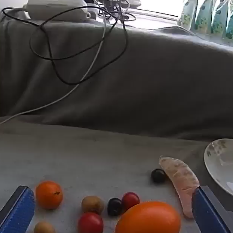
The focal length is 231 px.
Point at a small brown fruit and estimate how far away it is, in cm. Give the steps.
Position in the image: (93, 204)
Edges: (81, 203), (104, 206)
Apparent span = √((104 − 81)² + (206 − 203)²) = 23 px
True span ≈ 2.9 cm
Depth = focal length × true span ÷ apparent span = 231 × 2.9 ÷ 23 = 29.1 cm
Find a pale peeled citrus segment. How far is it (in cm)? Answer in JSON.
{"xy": [182, 181], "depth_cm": 33.1}
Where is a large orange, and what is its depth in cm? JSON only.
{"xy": [148, 229], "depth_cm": 21.2}
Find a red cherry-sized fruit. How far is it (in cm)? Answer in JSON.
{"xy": [90, 226], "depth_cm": 24.6}
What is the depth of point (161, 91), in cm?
44.3
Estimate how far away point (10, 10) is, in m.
0.401
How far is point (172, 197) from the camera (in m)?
0.322
